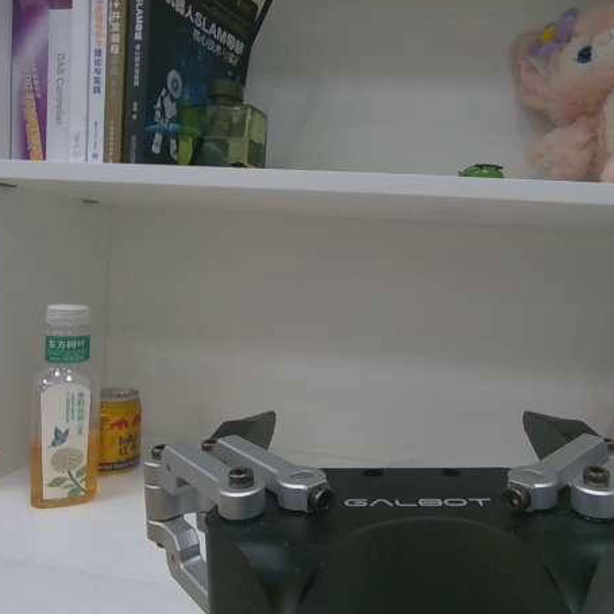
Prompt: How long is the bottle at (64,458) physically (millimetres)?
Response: 203mm.

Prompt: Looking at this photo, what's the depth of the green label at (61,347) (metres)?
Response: 0.534m.

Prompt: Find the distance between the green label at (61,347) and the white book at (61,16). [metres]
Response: 0.349m.

